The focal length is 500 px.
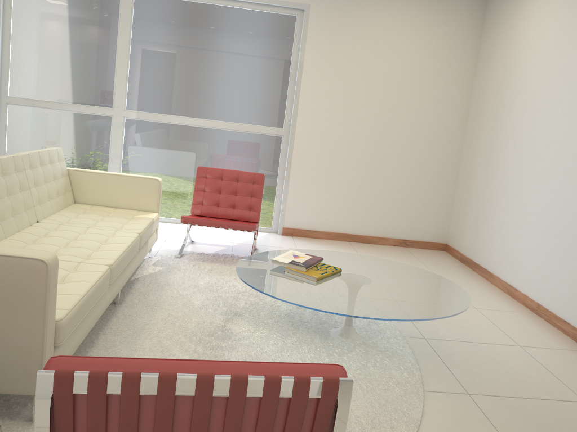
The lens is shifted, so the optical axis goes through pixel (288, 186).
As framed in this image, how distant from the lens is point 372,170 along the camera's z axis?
19.7 feet

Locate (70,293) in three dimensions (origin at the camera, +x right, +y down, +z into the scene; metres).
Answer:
(-1.05, 0.52, 2.41)

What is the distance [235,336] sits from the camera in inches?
124

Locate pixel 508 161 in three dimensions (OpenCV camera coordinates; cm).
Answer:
(220, -25, 499)

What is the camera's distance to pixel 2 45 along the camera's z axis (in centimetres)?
554

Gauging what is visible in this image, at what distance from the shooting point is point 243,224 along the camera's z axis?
4.55 metres

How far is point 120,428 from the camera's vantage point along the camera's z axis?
113 cm

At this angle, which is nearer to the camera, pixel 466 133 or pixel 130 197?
pixel 130 197

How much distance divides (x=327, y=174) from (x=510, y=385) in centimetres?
342

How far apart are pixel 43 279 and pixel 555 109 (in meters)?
4.16

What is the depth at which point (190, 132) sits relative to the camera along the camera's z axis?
19.2 feet

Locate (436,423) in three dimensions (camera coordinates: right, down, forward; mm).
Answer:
(728, 1169, 2454)

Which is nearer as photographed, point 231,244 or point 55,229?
point 55,229

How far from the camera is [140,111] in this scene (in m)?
5.76

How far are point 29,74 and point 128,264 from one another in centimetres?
338

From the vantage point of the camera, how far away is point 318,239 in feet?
19.8

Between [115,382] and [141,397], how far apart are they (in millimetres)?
74

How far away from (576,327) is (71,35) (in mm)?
5672

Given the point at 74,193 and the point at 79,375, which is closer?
the point at 79,375

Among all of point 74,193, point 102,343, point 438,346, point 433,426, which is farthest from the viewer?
point 74,193

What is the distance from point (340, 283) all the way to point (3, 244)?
81.0 inches

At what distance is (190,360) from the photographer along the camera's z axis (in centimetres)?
116

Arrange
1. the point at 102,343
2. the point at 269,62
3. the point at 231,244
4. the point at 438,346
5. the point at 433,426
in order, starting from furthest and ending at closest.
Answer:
1. the point at 269,62
2. the point at 231,244
3. the point at 438,346
4. the point at 102,343
5. the point at 433,426
